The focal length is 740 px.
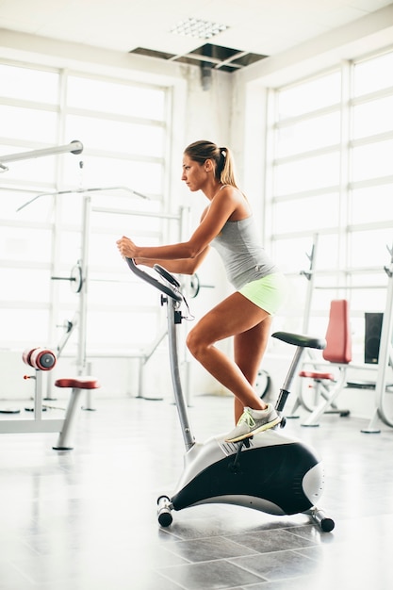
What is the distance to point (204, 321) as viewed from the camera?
2.89m

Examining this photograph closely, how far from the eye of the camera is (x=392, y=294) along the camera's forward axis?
5984 millimetres

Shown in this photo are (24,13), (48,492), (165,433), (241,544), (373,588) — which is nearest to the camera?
(373,588)

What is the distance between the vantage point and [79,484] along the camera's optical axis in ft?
11.9

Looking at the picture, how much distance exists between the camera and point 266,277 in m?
3.03

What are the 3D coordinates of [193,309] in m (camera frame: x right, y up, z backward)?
(-0.03, -0.17, -8.71)

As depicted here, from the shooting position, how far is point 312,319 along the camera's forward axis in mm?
8180

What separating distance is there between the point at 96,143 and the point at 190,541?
21.2 ft

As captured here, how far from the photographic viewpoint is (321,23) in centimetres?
745

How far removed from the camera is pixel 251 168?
886 centimetres

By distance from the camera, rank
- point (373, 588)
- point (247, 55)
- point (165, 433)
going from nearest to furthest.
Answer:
point (373, 588)
point (165, 433)
point (247, 55)

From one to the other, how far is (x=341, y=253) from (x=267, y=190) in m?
1.55

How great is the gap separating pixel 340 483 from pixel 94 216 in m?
5.36

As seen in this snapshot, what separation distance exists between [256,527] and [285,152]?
21.4 ft

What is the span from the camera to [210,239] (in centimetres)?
295

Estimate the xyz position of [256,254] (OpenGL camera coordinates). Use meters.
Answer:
(0.25, 0.17, -3.07)

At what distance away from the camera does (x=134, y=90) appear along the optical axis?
28.9 feet

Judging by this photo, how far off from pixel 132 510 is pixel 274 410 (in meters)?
0.75

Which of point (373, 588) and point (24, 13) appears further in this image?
point (24, 13)

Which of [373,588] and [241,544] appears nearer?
[373,588]

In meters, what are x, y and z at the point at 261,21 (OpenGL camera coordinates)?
(0.65, 2.72, -7.39)

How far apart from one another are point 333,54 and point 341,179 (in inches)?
51.3
